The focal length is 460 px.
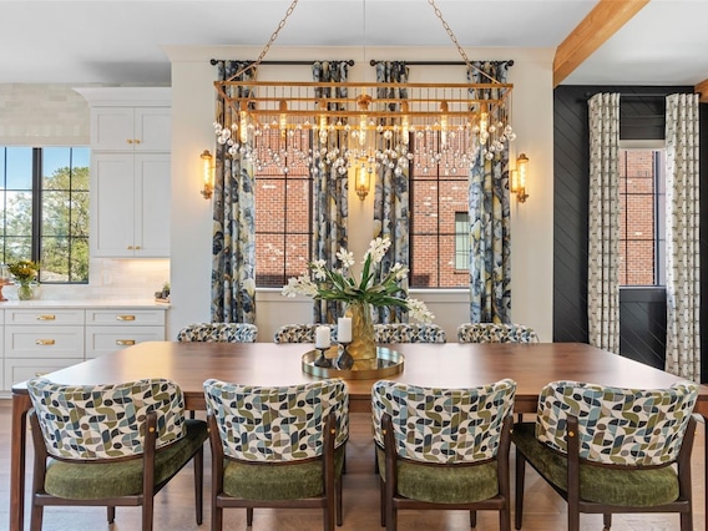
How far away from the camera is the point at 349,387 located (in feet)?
6.85

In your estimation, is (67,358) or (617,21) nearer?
(617,21)

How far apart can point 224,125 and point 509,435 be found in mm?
3592

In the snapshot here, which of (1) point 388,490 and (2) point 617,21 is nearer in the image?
(1) point 388,490

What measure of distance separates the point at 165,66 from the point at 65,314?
2621mm

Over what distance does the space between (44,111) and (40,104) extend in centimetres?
9

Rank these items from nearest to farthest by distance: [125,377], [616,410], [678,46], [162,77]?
[616,410]
[125,377]
[678,46]
[162,77]

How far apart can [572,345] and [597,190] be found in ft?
7.57

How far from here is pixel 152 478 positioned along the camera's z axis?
1.84m

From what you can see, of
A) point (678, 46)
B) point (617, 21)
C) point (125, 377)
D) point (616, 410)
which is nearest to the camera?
point (616, 410)

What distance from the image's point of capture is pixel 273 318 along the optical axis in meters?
4.35

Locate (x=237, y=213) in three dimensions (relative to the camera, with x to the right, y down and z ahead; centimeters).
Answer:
(-106, -47, 418)

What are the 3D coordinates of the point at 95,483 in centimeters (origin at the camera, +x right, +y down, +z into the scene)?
(-103, 87, 184)

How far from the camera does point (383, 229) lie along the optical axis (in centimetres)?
418

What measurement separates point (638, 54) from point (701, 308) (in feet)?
9.27

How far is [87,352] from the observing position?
438 centimetres

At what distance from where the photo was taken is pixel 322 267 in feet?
8.17

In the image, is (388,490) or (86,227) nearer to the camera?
(388,490)

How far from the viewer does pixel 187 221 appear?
4.31 m

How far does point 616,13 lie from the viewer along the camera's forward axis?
128 inches

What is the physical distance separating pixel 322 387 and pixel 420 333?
168cm

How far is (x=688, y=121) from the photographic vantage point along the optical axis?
4.67 m

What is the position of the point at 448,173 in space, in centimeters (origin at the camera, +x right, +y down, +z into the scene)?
(94, -91, 452)
